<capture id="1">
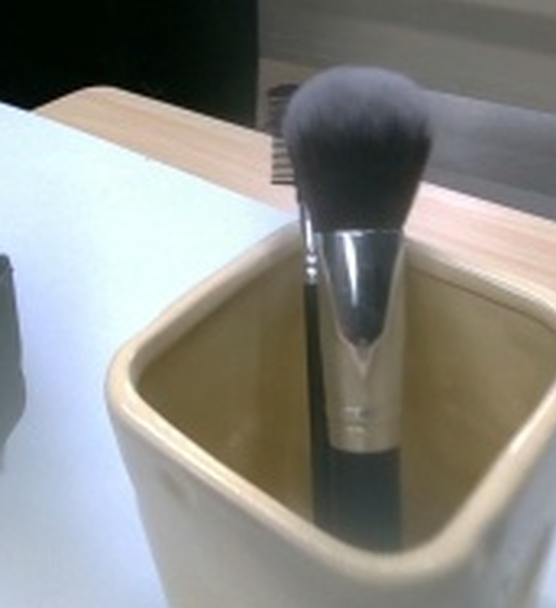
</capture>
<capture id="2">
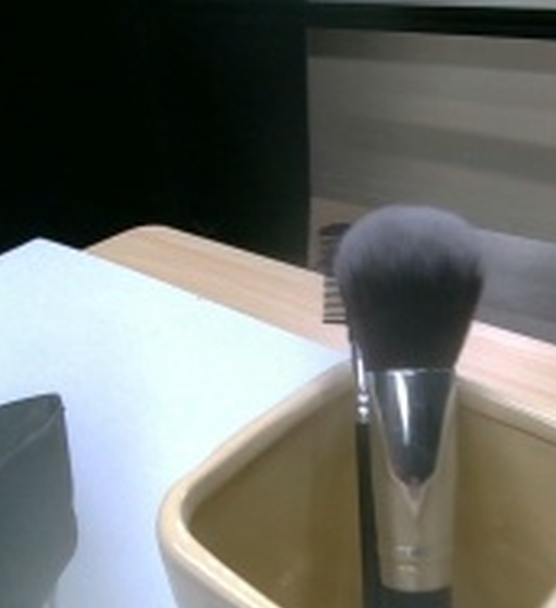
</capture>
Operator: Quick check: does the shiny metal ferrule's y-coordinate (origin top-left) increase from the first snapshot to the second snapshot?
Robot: yes
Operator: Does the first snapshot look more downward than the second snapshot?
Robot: yes
